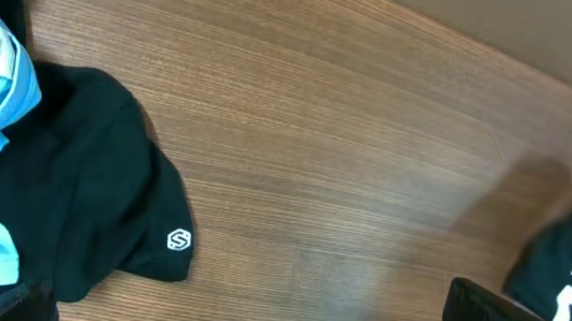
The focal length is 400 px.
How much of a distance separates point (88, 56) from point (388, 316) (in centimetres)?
36.1

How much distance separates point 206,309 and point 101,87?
0.196 metres

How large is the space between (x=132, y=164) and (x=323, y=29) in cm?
23.7

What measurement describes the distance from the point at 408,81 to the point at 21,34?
0.369 meters

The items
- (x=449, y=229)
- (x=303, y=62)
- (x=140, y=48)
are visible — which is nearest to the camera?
(x=140, y=48)

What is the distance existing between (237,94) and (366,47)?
15.5 cm

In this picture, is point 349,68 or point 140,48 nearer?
point 140,48

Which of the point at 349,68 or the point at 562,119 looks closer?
the point at 349,68

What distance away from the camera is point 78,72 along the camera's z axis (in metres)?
0.299

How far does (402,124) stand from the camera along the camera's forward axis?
1.426 ft

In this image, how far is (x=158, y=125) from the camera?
33.0 cm

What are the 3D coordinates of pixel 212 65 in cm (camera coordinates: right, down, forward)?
(-6.6, -8.6, 35.6)

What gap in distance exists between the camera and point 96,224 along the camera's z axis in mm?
269

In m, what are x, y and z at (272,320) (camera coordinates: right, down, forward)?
(-0.012, 0.139, 0.351)

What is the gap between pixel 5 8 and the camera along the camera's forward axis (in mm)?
281

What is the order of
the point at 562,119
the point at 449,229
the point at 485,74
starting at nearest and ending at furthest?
the point at 449,229 → the point at 485,74 → the point at 562,119

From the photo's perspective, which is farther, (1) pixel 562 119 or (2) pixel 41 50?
(1) pixel 562 119

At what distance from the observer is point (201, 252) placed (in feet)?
1.090

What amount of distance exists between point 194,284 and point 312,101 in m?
0.200

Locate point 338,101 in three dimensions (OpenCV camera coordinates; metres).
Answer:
(0.051, -0.059, 0.406)

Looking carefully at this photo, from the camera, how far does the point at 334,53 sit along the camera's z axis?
0.411 m

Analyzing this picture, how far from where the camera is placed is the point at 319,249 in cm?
37.7

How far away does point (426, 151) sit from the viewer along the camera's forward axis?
443 millimetres
